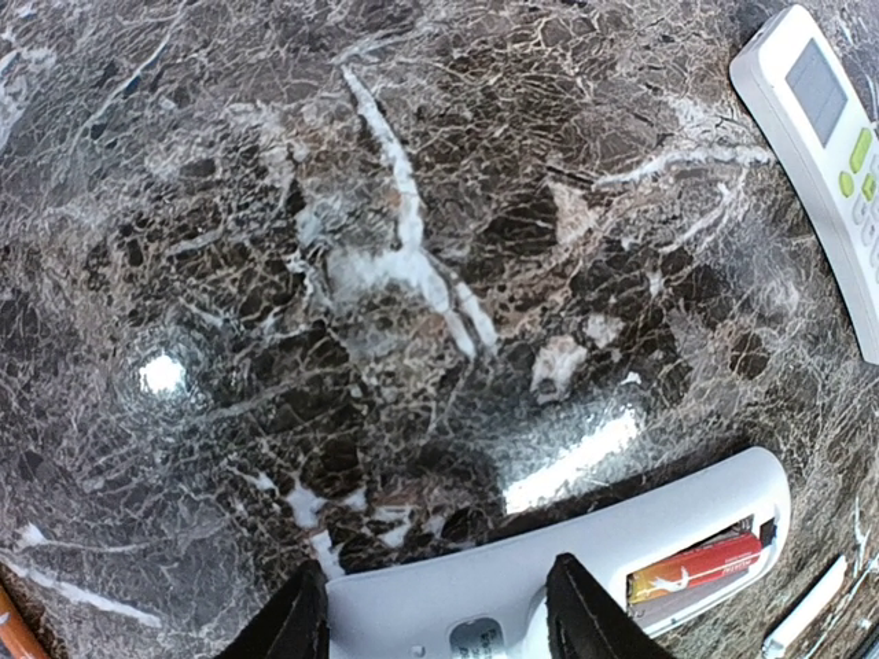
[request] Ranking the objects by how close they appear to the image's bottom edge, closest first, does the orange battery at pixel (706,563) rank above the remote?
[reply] yes
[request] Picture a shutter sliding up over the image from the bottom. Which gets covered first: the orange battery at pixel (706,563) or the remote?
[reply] the orange battery
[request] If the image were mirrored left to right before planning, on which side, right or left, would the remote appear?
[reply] left
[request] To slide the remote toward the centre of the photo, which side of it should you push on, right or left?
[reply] right
